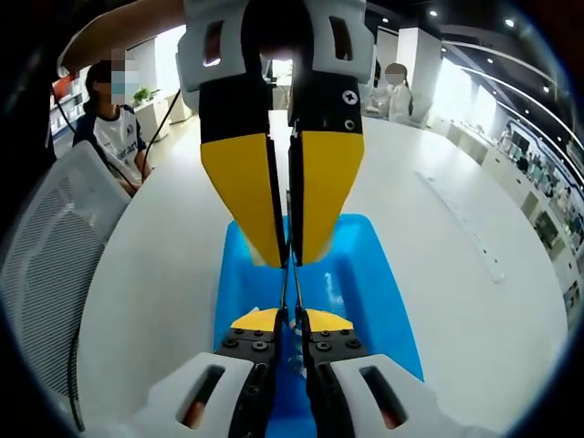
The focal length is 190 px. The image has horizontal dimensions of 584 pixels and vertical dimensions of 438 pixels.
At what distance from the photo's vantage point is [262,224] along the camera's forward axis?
6.2cm

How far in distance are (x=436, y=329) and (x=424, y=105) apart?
250.8 centimetres

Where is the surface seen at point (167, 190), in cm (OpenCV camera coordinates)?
(-21.3, -5.4, 26.9)

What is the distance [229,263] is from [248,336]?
0.065 meters

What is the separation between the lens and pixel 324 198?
0.061m

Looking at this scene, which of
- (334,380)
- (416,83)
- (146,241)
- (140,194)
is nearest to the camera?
(334,380)

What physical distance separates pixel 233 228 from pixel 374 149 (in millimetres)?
405

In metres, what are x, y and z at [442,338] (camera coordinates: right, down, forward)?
(0.148, 0.116, 0.125)

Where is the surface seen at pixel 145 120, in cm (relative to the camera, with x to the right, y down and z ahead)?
(-233.5, -159.5, 201.8)

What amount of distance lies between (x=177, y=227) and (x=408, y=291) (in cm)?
27.9

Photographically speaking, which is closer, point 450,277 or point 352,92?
point 352,92

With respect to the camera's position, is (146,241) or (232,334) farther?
(146,241)

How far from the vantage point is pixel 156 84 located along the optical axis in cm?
251.6

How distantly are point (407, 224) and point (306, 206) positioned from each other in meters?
0.234

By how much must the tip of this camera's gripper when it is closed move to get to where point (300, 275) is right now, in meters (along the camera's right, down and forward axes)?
(0.001, -0.013, 0.051)

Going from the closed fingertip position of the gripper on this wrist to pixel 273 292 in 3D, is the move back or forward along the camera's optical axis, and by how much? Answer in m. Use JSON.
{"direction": "forward", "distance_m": 0.038}

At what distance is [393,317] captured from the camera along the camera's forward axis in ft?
0.359

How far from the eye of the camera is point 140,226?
209mm

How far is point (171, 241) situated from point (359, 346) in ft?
0.727

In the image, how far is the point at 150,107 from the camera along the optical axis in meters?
1.906

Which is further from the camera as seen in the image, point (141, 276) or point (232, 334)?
point (141, 276)

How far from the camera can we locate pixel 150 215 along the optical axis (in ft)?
0.738

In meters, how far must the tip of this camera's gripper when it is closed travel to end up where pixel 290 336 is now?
0.031

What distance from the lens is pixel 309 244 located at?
2.65 inches

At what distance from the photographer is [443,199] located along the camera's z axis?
0.959 feet

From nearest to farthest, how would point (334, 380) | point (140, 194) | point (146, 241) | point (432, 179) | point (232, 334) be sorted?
point (334, 380)
point (232, 334)
point (146, 241)
point (140, 194)
point (432, 179)

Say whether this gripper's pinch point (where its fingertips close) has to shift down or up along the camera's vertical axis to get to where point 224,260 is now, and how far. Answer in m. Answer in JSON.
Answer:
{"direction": "up", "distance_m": 0.036}
